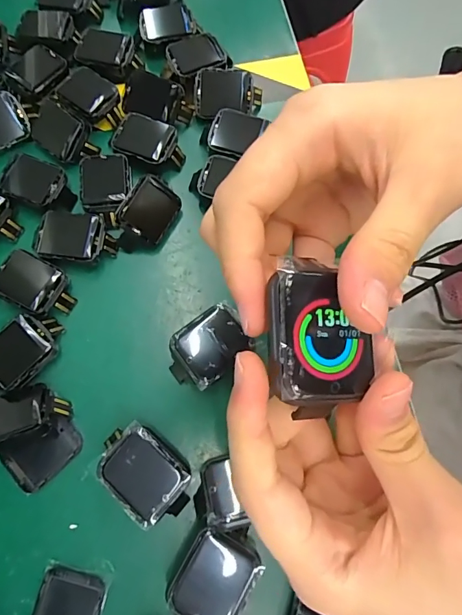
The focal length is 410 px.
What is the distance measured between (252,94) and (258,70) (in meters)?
0.037

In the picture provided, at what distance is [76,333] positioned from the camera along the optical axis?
24.6 cm

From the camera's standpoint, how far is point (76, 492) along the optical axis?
0.732 ft

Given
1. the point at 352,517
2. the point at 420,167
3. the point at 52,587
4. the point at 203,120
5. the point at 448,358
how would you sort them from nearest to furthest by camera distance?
the point at 420,167
the point at 352,517
the point at 52,587
the point at 203,120
the point at 448,358

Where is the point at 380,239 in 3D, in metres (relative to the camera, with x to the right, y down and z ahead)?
(0.044, -0.020, 0.125)

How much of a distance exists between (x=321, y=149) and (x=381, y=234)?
0.109 feet

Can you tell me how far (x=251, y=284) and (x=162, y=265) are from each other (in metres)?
0.145

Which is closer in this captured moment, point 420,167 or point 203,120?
point 420,167

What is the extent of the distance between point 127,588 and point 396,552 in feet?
0.493

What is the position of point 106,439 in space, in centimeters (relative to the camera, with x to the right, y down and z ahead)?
(-7.1, 7.4, 22.9)

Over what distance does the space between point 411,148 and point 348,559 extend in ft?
0.427

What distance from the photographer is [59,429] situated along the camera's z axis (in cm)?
23.0

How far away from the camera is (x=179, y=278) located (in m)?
0.263

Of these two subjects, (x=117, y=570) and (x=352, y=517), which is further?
(x=117, y=570)

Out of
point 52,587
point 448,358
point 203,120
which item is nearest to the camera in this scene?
point 52,587

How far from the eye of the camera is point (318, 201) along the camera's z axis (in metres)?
0.164

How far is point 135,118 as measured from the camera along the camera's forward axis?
0.271 meters

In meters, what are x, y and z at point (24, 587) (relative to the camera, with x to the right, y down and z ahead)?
(-0.107, 0.144, 0.208)

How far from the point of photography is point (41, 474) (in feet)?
0.730

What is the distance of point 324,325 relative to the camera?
131 mm

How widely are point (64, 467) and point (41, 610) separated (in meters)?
0.067

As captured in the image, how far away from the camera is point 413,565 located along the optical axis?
0.129m

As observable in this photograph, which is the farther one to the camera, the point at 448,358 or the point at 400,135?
the point at 448,358
